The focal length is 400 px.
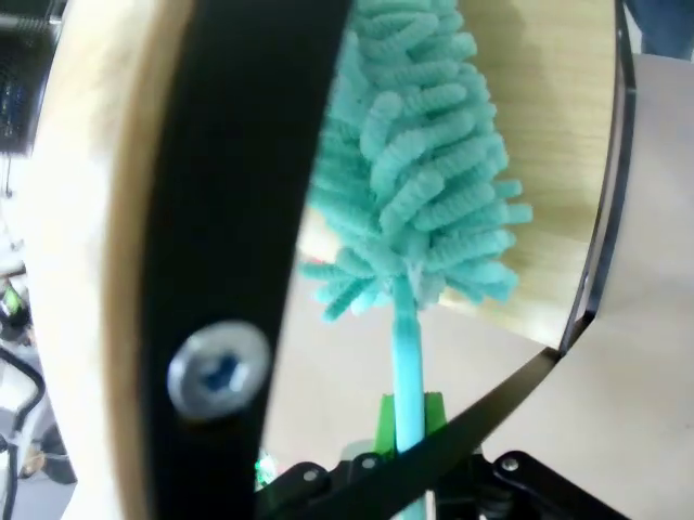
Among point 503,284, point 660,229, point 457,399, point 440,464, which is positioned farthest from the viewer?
point 457,399

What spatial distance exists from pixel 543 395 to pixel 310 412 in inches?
11.27

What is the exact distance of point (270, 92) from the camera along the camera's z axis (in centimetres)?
5.1

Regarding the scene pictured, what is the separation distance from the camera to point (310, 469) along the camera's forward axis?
0.316 feet

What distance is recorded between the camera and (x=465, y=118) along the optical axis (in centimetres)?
11.2

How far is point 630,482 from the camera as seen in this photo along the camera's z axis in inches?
9.17

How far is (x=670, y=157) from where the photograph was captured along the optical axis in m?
0.201

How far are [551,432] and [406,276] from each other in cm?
26.7

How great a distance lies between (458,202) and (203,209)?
0.283 feet

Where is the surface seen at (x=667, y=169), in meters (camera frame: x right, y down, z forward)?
(0.237, -0.074, 0.206)

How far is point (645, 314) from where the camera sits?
0.230 metres

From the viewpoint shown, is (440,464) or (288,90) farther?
(440,464)

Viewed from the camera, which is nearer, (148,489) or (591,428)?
(148,489)

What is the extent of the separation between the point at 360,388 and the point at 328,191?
33.8 centimetres

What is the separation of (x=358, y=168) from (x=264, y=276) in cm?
7.3

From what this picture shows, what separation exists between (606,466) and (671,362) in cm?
10.6

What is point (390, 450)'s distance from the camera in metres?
0.107

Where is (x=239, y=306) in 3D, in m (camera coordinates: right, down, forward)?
(-0.014, 0.005, 0.054)

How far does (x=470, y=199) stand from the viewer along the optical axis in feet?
0.379

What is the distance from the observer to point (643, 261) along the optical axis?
0.229m

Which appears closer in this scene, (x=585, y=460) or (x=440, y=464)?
(x=440, y=464)

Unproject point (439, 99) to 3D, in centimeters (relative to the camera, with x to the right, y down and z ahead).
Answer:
(3.1, -5.3, 11.0)

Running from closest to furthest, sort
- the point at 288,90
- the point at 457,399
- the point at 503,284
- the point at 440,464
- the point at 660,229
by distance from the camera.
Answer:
the point at 288,90, the point at 440,464, the point at 503,284, the point at 660,229, the point at 457,399
